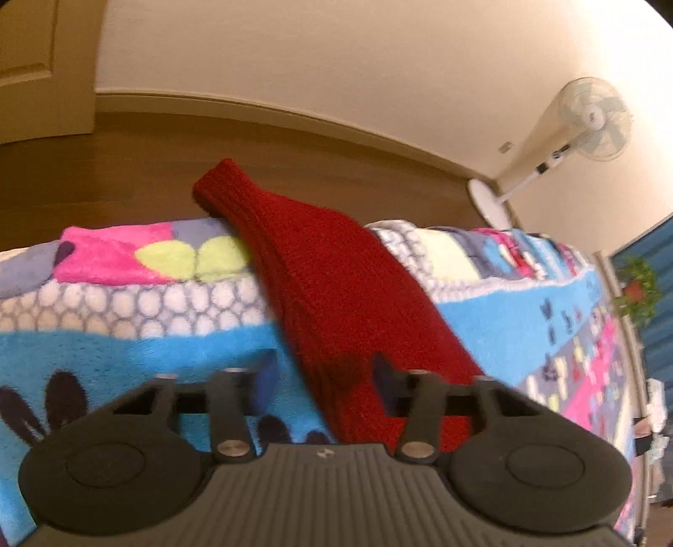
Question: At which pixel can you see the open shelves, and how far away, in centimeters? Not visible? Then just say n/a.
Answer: n/a

